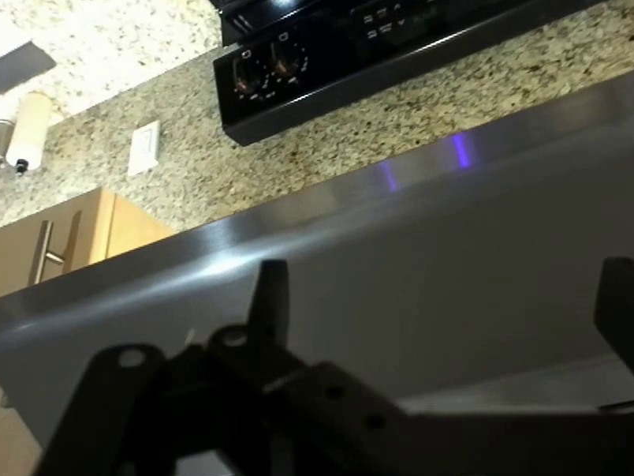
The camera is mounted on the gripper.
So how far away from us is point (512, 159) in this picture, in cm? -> Roughly 27.3 cm
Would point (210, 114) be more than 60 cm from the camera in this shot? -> Yes
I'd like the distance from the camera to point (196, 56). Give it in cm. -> Roughly 124.7 cm
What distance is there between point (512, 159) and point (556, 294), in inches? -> Roughly 3.2 in
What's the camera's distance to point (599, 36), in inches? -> Roughly 32.0 in
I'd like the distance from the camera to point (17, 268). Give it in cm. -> Roughly 68.1 cm
